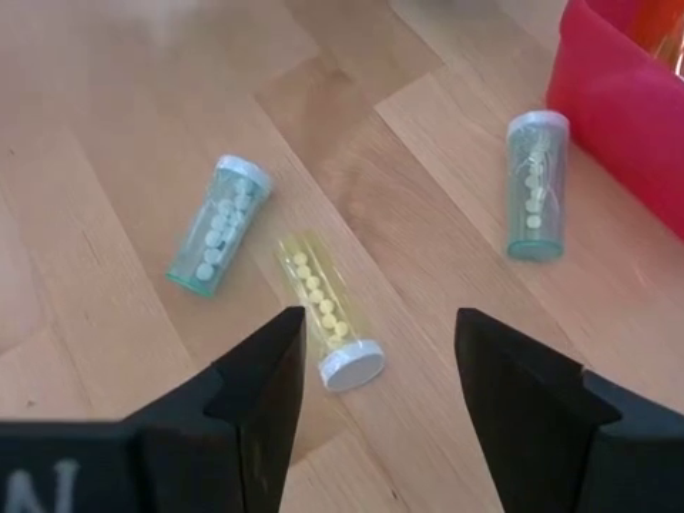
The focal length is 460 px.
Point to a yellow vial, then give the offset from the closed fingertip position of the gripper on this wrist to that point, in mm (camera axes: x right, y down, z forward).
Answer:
[328, 309], offset (-16, 6, 96)

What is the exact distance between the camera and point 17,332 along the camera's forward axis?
0.215 meters

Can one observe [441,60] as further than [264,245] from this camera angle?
Yes

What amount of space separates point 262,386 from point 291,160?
18.2 cm

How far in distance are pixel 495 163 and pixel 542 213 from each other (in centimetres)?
4.1

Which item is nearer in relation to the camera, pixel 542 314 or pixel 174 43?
pixel 542 314

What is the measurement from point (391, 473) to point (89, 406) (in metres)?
0.134

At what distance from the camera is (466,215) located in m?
0.216

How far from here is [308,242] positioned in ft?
0.717

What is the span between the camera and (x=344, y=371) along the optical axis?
0.183 metres

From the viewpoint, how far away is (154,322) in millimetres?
211

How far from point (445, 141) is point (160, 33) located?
0.615 feet

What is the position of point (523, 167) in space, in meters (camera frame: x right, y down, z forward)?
(0.082, -0.040, 0.206)

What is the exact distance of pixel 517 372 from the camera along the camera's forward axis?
0.075 metres

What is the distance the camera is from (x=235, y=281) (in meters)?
0.215

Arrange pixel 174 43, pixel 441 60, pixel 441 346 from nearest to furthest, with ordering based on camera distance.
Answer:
pixel 441 346 < pixel 441 60 < pixel 174 43

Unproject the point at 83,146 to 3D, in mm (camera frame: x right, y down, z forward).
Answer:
(-144, -61, 251)

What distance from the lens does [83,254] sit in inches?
8.93
